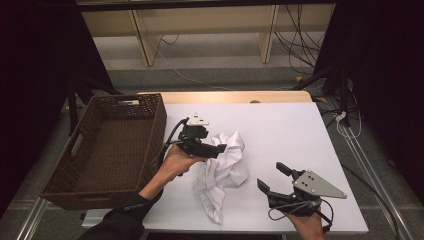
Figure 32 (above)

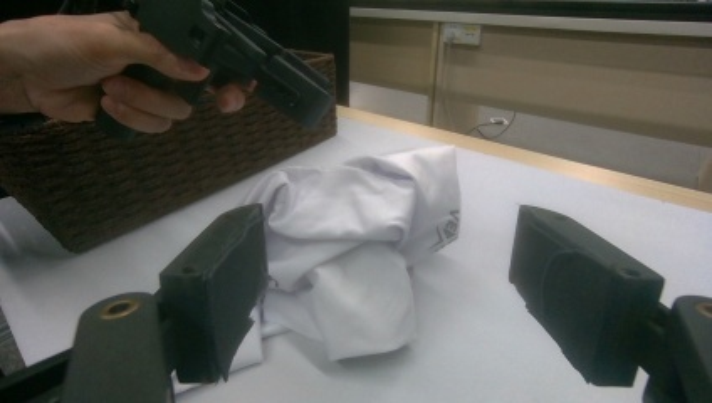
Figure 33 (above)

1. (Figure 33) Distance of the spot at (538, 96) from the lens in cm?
152.0 cm
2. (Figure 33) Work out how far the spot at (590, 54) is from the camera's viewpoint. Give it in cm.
134.9 cm
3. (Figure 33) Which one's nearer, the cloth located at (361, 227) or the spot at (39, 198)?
The cloth located at (361, 227)
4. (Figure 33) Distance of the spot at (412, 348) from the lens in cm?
25.1 cm
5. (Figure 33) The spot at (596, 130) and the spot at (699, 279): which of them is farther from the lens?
The spot at (596, 130)
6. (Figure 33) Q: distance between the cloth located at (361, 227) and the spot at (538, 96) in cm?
156.9 cm
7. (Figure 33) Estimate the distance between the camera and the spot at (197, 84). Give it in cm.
23.2 cm
